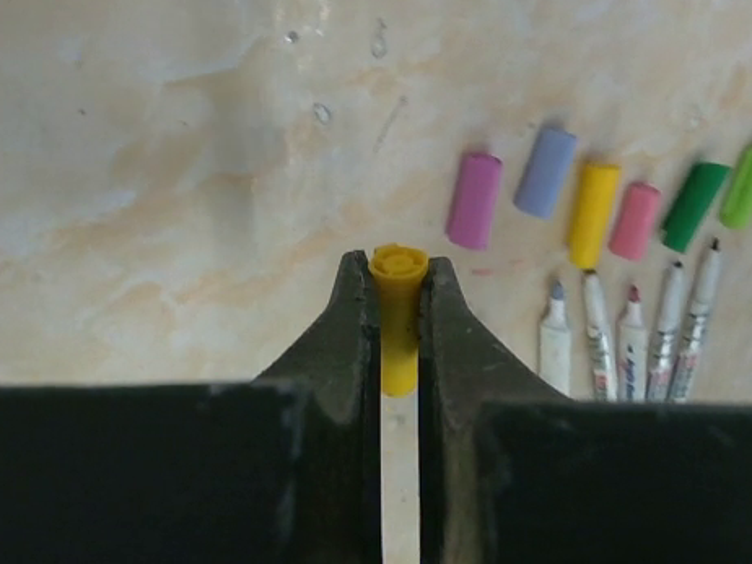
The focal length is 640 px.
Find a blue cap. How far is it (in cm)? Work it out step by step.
Location: (544, 177)
Edge pixels: (530, 214), (561, 130)
Apparent span = sqrt((561 - 530)^2 + (214 - 130)^2) = 90 px
Real span: about 3.1 cm
Depth = focal length * real span / apparent span = 640 * 3.1 / 90 = 22.0 cm
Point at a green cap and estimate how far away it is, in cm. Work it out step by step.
Location: (703, 182)
Edge pixels: (667, 246), (714, 163)
Apparent span = sqrt((714 - 667)^2 + (246 - 163)^2) = 95 px
Real span: about 4.0 cm
Depth = focal length * real span / apparent span = 640 * 4.0 / 95 = 26.9 cm
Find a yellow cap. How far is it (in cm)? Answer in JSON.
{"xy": [594, 205], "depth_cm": 23.2}
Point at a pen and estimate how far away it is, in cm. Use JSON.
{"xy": [703, 296], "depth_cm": 31.2}
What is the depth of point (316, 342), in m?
0.09
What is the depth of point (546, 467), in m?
0.03
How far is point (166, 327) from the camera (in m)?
0.17
